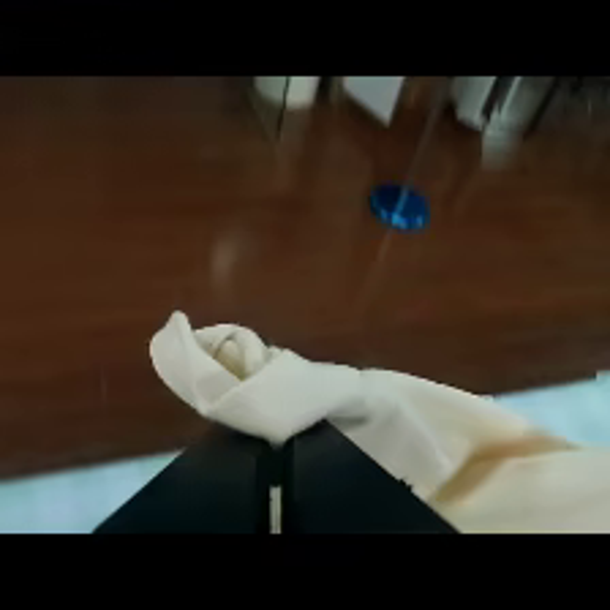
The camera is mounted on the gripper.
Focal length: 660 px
(1) Tell me the distance from the viewpoint to point (x=85, y=518).
Solution: 709 millimeters
(2) Tell me the distance from the viewpoint to point (x=556, y=396).
Solution: 941 millimeters
(3) Tell me the distance from the viewpoint to point (x=28, y=388).
Solution: 666 millimeters
(4) Tell me the distance from the viewpoint to point (x=99, y=499).
Solution: 726 millimeters
(5) Tell me the distance from the viewpoint to point (x=597, y=398).
Solution: 952 millimeters
(6) Tell me the distance from the viewpoint to point (x=31, y=467).
Solution: 699 millimeters
